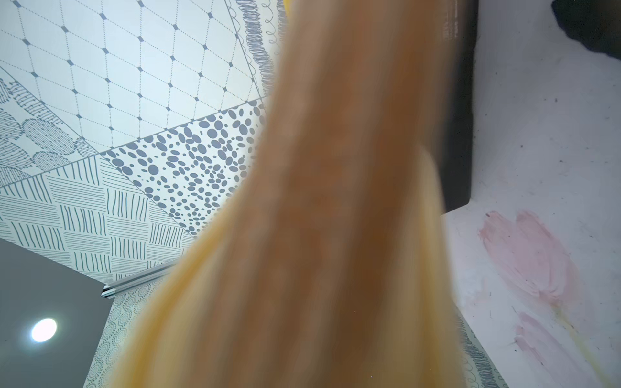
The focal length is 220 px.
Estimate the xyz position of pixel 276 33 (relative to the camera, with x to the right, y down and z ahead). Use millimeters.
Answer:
(-52, -249, 371)

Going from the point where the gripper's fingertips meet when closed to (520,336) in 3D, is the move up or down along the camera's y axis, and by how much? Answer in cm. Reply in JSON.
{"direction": "down", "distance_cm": 14.8}

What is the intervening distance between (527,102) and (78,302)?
3.388 feet

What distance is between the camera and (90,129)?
0.400 meters

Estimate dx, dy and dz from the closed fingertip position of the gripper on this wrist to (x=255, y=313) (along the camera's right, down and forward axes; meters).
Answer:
(-0.026, 0.005, 0.009)

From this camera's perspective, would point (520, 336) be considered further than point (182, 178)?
No

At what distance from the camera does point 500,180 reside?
26.7 cm

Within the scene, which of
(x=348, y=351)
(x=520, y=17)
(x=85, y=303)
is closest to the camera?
(x=348, y=351)

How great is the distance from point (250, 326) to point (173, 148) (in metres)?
0.468

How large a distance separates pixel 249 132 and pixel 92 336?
722 millimetres

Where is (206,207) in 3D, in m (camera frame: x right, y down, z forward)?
(-0.280, 0.046, 0.603)

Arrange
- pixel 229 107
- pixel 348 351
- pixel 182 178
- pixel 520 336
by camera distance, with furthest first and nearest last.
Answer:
1. pixel 182 178
2. pixel 229 107
3. pixel 520 336
4. pixel 348 351

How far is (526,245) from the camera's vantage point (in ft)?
0.854

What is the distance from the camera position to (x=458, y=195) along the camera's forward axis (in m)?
0.313

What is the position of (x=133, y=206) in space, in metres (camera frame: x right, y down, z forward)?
(-0.435, 0.039, 0.542)

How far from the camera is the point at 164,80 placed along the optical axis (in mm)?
378

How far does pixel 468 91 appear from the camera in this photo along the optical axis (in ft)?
0.854

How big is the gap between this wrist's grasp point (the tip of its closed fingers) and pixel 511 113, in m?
0.284

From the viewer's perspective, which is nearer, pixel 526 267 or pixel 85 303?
pixel 526 267

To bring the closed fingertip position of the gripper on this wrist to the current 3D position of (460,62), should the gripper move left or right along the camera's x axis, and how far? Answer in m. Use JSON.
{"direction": "right", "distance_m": 0.171}

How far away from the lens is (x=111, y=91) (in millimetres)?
371

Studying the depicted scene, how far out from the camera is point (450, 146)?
0.916 feet

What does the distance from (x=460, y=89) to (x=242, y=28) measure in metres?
0.332

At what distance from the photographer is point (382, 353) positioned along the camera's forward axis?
0.210ft

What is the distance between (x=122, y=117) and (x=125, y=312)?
589 mm

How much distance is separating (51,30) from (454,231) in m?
0.687
